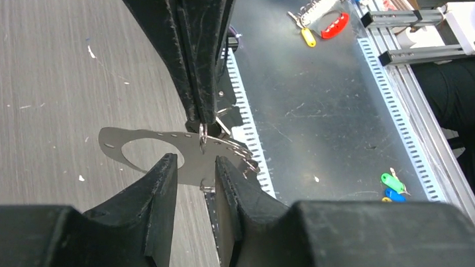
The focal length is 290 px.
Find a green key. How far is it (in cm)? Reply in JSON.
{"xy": [389, 181], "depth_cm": 57.8}
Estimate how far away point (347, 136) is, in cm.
59.5
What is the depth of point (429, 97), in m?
0.71
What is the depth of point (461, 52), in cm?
73.0
